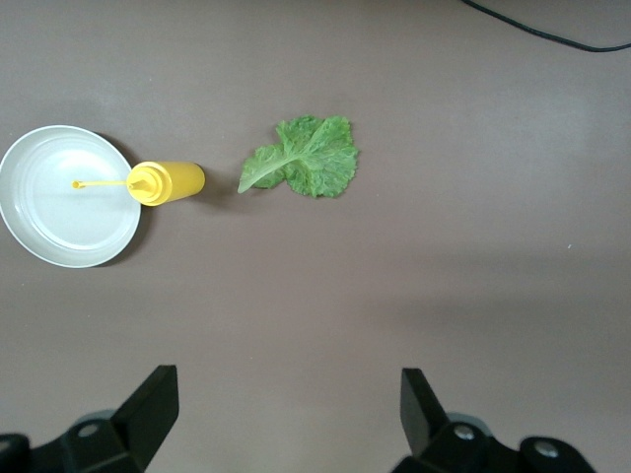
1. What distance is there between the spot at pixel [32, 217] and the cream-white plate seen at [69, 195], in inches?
2.5 in
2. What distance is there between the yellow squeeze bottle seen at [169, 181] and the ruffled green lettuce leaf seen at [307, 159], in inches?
7.3 in
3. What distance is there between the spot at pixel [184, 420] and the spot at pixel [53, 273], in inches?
12.1 in
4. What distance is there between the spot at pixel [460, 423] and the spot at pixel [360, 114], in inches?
18.8 in
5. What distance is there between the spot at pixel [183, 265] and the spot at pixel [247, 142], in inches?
8.1 in
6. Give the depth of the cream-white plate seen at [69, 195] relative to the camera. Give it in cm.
54.5 cm
